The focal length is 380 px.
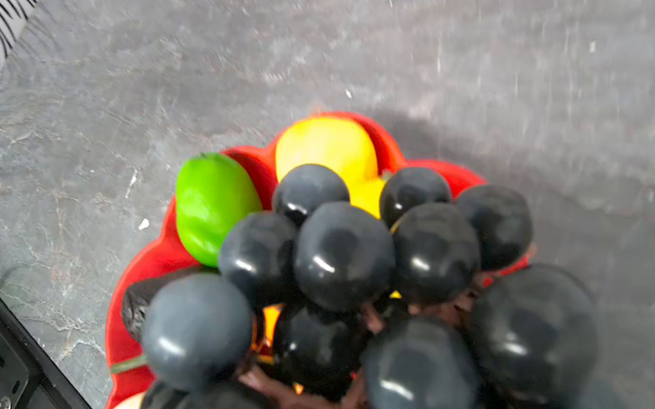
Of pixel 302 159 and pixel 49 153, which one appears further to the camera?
pixel 49 153

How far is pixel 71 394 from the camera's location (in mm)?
296

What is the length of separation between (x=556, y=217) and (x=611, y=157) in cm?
4.1

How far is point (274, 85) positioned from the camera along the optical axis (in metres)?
0.31

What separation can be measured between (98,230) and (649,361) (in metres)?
0.40

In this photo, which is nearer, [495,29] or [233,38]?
[495,29]

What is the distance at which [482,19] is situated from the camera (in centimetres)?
25.8

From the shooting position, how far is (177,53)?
37.3 centimetres

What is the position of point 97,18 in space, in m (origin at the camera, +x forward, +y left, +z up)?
(0.449, 0.260, 0.194)

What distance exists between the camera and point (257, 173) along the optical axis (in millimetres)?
239

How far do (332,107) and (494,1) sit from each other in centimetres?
12.4

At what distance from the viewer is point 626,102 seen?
0.679 ft

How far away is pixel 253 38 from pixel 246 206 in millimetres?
183

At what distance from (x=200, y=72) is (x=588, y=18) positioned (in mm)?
297

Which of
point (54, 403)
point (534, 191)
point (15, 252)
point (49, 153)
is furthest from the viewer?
point (49, 153)

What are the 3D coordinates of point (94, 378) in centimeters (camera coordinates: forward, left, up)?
(29.3, 18.8, -13.2)

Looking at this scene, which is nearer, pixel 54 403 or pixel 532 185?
pixel 532 185

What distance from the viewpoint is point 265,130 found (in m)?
0.30

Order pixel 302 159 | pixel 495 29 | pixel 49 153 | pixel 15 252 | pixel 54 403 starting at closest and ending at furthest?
1. pixel 302 159
2. pixel 495 29
3. pixel 54 403
4. pixel 15 252
5. pixel 49 153

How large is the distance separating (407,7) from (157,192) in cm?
24.3

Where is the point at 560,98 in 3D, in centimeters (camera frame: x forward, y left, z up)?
(22.2, -13.6, 5.7)

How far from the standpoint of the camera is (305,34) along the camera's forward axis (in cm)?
31.6

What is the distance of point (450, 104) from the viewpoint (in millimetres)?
247
